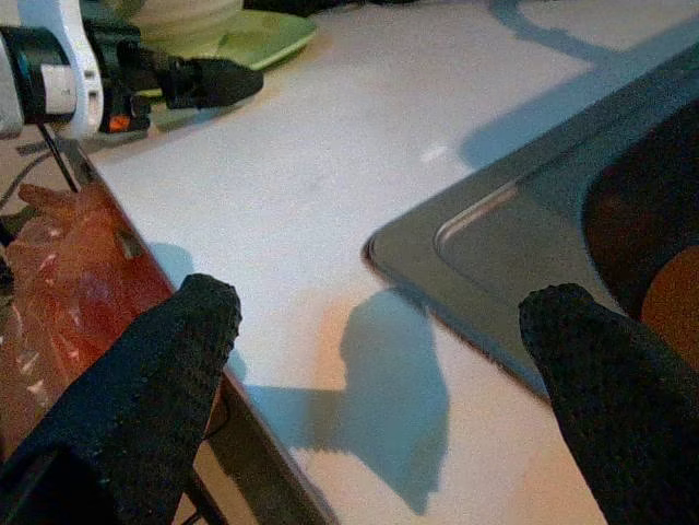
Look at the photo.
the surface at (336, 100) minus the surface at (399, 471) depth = 0.18m
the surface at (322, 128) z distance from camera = 0.27m
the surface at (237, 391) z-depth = 0.15m
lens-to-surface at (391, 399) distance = 0.14m
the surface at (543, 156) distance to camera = 0.22m
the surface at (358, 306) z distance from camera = 0.16m
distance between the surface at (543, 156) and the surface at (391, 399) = 0.15m
